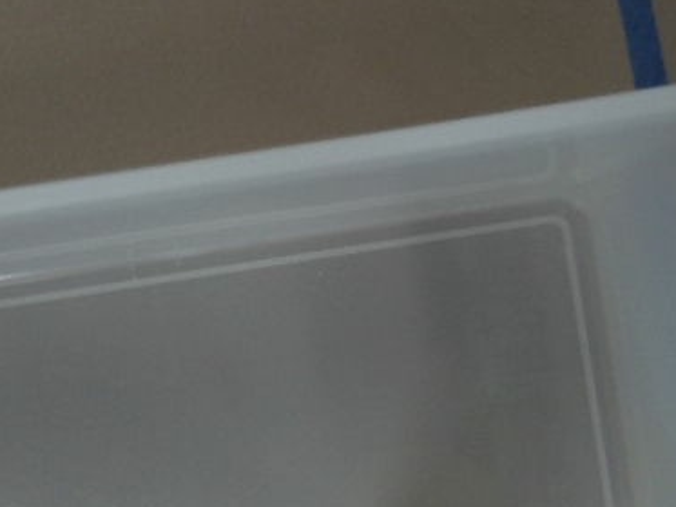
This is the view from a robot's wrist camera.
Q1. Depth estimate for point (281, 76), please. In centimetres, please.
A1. Close to 25.2 centimetres.

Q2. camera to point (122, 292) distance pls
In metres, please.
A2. Roughly 0.249 metres from the viewpoint.

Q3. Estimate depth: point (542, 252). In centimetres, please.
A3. 24.7 centimetres.

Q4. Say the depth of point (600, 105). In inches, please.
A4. That's 5.8 inches.

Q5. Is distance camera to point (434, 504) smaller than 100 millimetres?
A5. no

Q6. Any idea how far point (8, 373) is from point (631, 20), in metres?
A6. Looks like 0.212 metres.

